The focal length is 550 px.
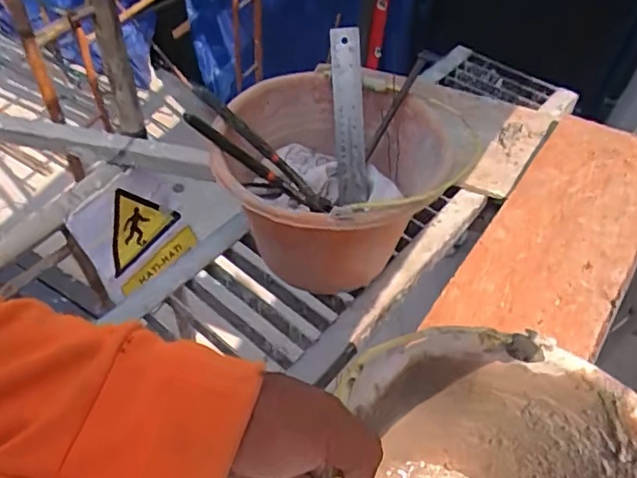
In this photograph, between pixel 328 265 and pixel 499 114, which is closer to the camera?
pixel 328 265

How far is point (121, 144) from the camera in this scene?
1029 millimetres

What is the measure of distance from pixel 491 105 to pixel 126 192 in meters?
0.690

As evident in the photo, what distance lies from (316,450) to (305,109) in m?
0.606

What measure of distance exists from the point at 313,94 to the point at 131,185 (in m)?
0.478

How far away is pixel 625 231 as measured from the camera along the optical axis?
0.788 meters

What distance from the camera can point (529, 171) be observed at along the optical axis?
2.849 feet

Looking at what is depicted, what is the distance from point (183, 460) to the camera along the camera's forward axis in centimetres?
21.4

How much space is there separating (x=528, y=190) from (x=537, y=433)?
46.2 centimetres

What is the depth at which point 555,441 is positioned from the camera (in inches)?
18.33

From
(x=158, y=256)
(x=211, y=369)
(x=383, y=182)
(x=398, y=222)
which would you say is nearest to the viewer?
(x=211, y=369)

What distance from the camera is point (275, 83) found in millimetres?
807

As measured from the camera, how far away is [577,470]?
461mm

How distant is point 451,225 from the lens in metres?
0.789

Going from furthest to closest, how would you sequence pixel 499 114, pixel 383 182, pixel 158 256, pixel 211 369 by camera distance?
1. pixel 158 256
2. pixel 499 114
3. pixel 383 182
4. pixel 211 369

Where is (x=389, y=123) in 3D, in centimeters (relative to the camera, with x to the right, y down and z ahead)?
(9.2, -14.9, 71.4)

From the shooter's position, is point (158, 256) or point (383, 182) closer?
point (383, 182)

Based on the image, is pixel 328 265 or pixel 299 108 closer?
pixel 328 265

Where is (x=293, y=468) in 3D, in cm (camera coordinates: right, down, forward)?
(-1.1, 9.8, 23.7)

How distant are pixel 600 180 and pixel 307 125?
46.4cm

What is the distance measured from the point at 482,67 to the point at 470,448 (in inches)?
31.29

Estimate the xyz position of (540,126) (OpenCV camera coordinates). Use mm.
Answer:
(380, -193, 942)

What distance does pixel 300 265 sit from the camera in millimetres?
750
